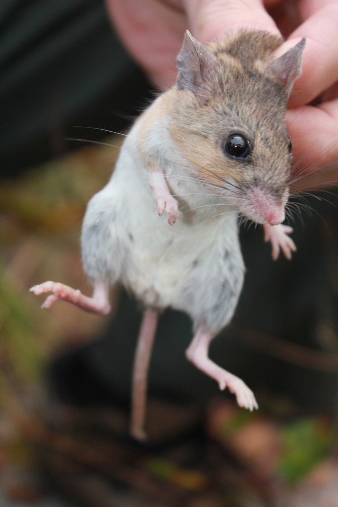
Of the surface at column 326, row 153 and the surface at column 229, row 99, the lower depth value goes to the surface at column 229, row 99.
The distance from the camera to the small mouse seen at column 194, row 196 is 17.9 cm.
The picture puts the surface at column 242, row 147 at a depth of 16.7 cm.
The picture puts the surface at column 151, row 218 at a depth of 18.0 cm.
distance from the surface at column 326, row 153 to the small mouse seen at column 194, row 196 is roughly 4.1 cm
Taking depth into account, the surface at column 229, row 99 and the surface at column 151, row 218 are 3.5 cm apart.
